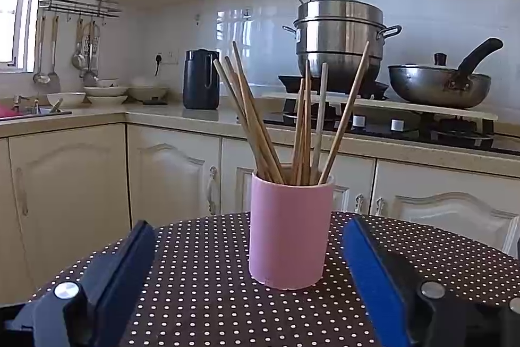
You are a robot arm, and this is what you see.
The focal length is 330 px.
<question>Which way, closer to the camera or farther from it, must the pink cylindrical holder at pixel (290, 230) be carried to arrive at the stacked stainless-steel steamer pot at pixel (338, 33)?</question>
<answer>Farther</answer>
<question>To reach the stacked stainless-steel steamer pot at pixel (338, 33) in this image, which way should the pink cylindrical holder at pixel (290, 230) go vertically?</question>
<answer>Up</answer>
<question>From what you can see, is the pink cylindrical holder at pixel (290, 230) narrow enough to fit between fingers opened to 7 inches? Reply YES or NO.</question>
<answer>YES</answer>
